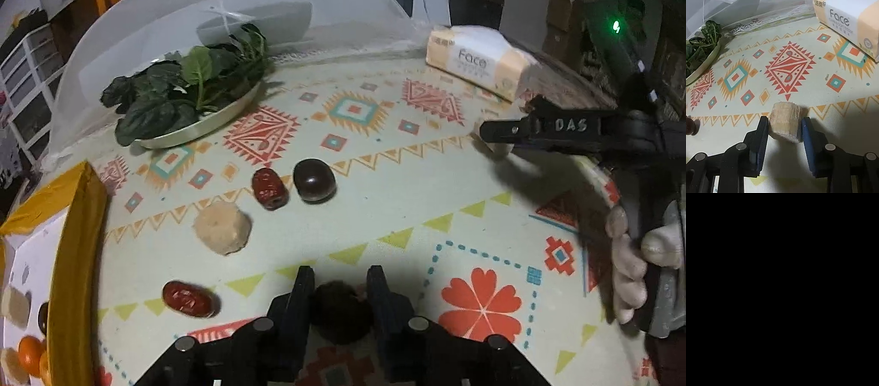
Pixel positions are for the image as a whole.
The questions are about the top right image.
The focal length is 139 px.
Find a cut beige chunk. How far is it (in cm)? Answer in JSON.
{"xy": [784, 124], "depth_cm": 10.8}
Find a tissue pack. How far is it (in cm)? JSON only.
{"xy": [862, 18], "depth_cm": 11.8}
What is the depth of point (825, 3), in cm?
16.9
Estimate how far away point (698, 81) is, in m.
0.266
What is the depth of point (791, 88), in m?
0.165
